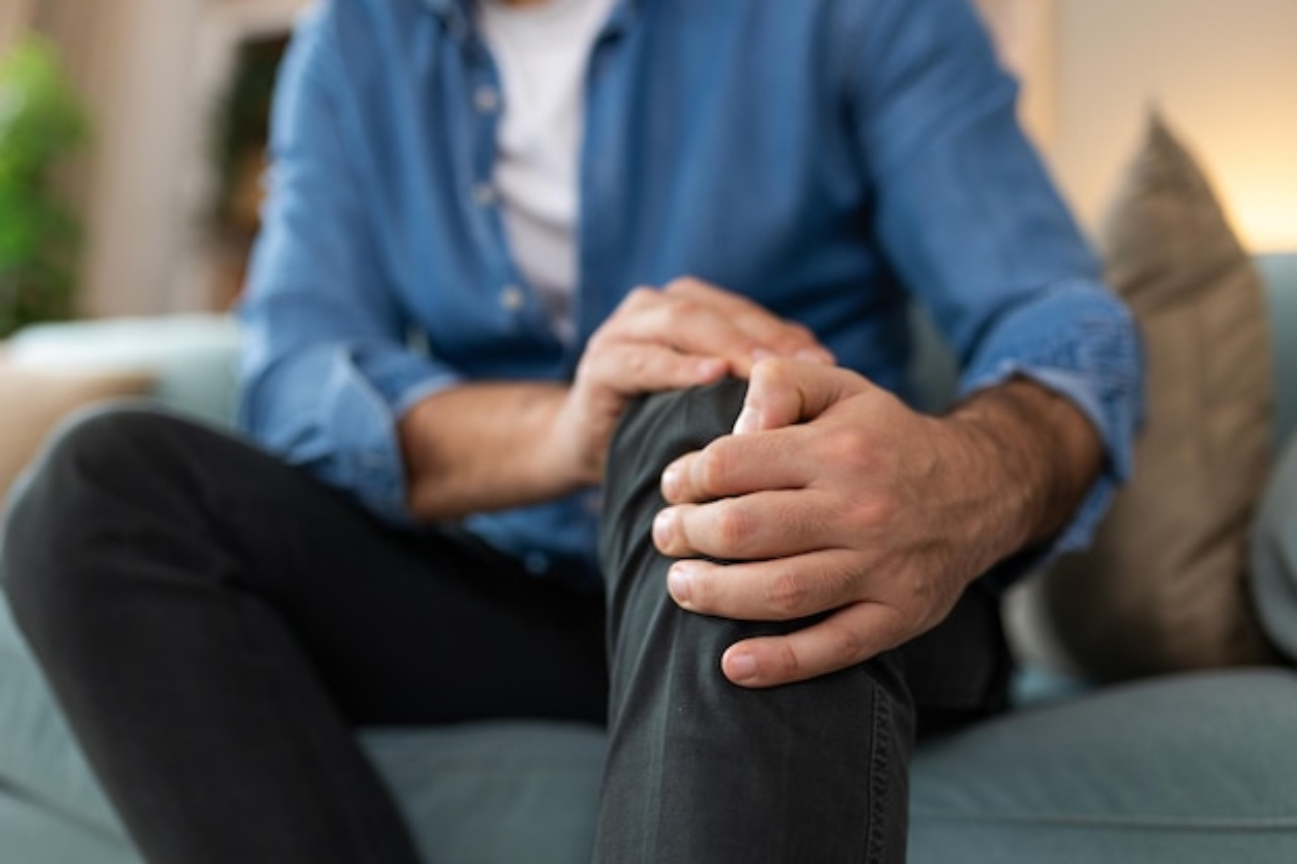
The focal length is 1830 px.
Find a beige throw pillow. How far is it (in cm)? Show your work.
Position in the image: (1179, 444)
Edge pixels: (1159, 672), (1167, 129)
Span in pixels = √((1167 − 1159)² + (672 − 129)²) = 543 px
Real span ≈ 42.0 cm
Distance = focal length × real span ÷ span in pixels = 1830 × 42.0 ÷ 543 = 141.5 cm
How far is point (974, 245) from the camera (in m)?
1.273
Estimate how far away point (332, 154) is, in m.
1.553
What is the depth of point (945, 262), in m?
1.292
